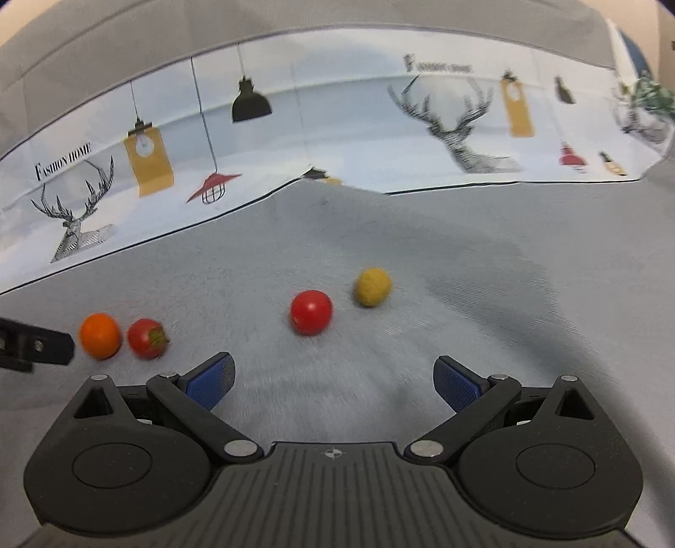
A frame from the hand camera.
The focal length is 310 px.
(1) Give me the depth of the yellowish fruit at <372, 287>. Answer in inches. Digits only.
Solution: 8.6
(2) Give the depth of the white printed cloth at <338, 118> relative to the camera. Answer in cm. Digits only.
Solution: 39.6
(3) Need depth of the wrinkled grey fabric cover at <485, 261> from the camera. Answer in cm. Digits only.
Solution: 22.4
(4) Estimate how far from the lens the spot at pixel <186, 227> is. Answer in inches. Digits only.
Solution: 12.4
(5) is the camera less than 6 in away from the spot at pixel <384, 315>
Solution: No
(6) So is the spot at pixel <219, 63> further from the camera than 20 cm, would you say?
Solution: Yes
